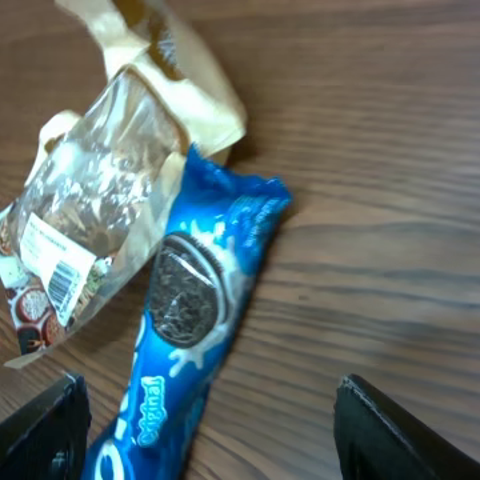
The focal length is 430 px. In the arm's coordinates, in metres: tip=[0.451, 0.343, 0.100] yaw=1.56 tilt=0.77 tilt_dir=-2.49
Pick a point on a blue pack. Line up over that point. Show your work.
Blue pack: pixel (230, 206)
Where the gripper would land: (337, 353)
Gap right in the image ≈ -0.033 m
Gap up in the image ≈ 0.061 m
Image right, in the arm's axes = (cos(yaw), sin(yaw)) = (cos(1.56), sin(1.56)) = (0.011, 1.000)
Image up, in the arm's axes = (-sin(yaw), cos(yaw)) = (-1.000, 0.011)
Move = gap right × image right + gap up × image up = -0.033 × (0.011, 1.000) + 0.061 × (-1.000, 0.011) = (-0.061, -0.032) m
Goal = tip + move = (0.451, 0.343) + (-0.061, -0.032) = (0.390, 0.311) m
Length of the move = √((-0.061)² + (-0.032)²) = 0.069 m
Already lined up (within 0.02 m)? 0.069 ≥ 0.02, so no
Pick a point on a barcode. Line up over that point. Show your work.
Barcode: pixel (67, 278)
Where the gripper would land: (337, 353)
Gap right in the image ≈ -0.117 m
Gap up in the image ≈ 0.033 m
Image right, in the arm's axes = (cos(yaw), sin(yaw)) = (cos(1.56), sin(1.56)) = (0.011, 1.000)
Image up, in the arm's axes = (-sin(yaw), cos(yaw)) = (-1.000, 0.011)
Move = gap right × image right + gap up × image up = -0.117 × (0.011, 1.000) + 0.033 × (-1.000, 0.011) = (-0.034, -0.117) m
Goal = tip + move = (0.451, 0.343) + (-0.034, -0.117) = (0.417, 0.226) m
Length of the move = √((-0.034)² + (-0.117)²) = 0.122 m
Already lined up (within 0.02 m)? 0.122 ≥ 0.02, so no
